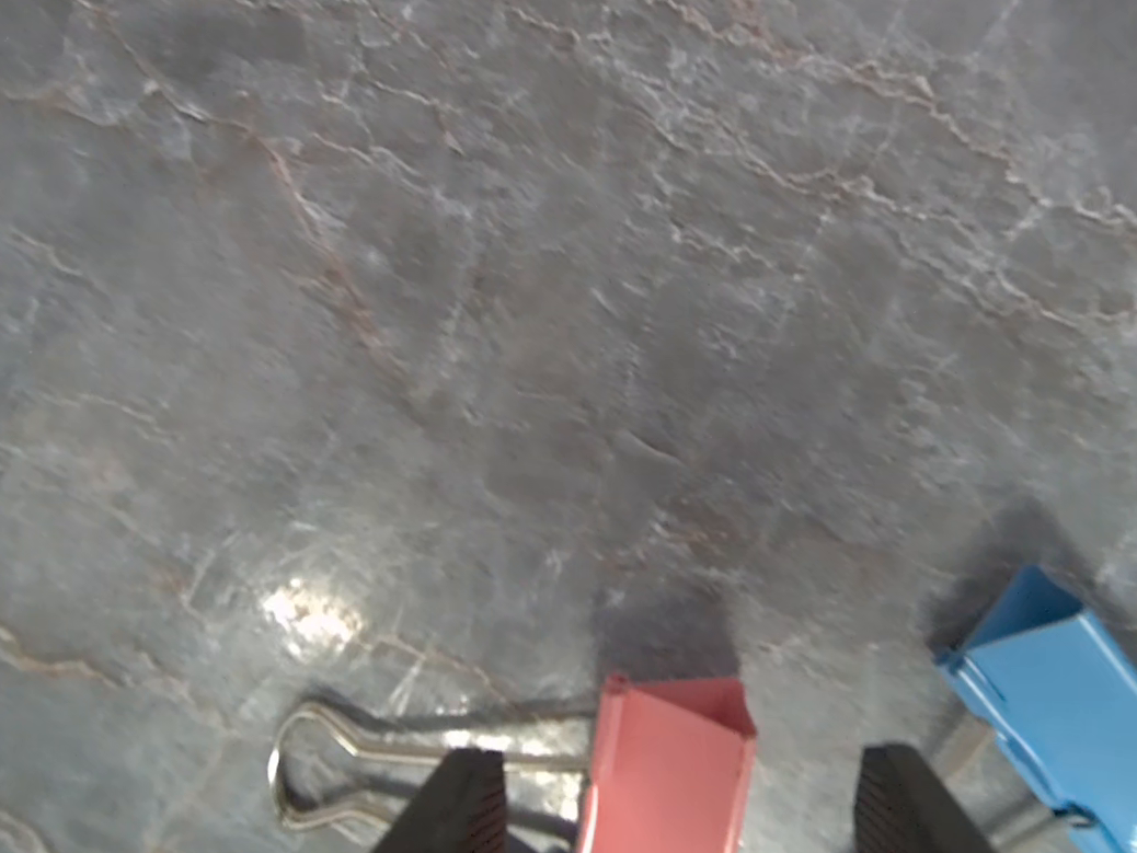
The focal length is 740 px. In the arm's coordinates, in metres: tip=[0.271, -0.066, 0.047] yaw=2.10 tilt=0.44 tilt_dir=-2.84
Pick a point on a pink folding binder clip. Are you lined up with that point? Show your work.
Pink folding binder clip: pixel (670, 729)
Where the gripper would land: (649, 690)
Offset right in the picture ≈ 0.003 m
Offset up in the picture ≈ -0.004 m
Picture right, in the arm's axes = (cos(yaw), sin(yaw)) = (cos(2.10), sin(2.10)) = (-0.505, 0.863)
Picture up, in the arm's axes = (-sin(yaw), cos(yaw)) = (-0.863, -0.505)
Move = offset right × picture right + offset up × picture up = 0.003 × (-0.505, 0.863) + (-0.004) × (-0.863, -0.505) = (0.002, 0.005) m
Target = tip + move = (0.271, -0.066) + (0.002, 0.005) = (0.273, -0.061) m
Length of the move = √(0.002² + 0.005²) = 0.005 m
Lined up (within 0.02 m)? 0.005 < 0.02, so yes
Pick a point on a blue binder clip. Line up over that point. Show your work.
Blue binder clip: pixel (1101, 752)
Where the gripper would land: (649, 690)
Offset right in the picture ≈ 0.078 m
Offset up in the picture ≈ -0.012 m
Picture right, in the arm's axes = (cos(yaw), sin(yaw)) = (cos(2.10), sin(2.10)) = (-0.505, 0.863)
Picture up, in the arm's axes = (-sin(yaw), cos(yaw)) = (-0.863, -0.505)
Move = offset right × picture right + offset up × picture up = 0.078 × (-0.505, 0.863) + (-0.012) × (-0.863, -0.505) = (-0.029, 0.073) m
Target = tip + move = (0.271, -0.066) + (-0.029, 0.073) = (0.242, 0.007) m
Length of the move = √((-0.029)² + 0.073²) = 0.079 m
Lined up before moving (within 0.02 m)? 0.079 ≥ 0.02, so no
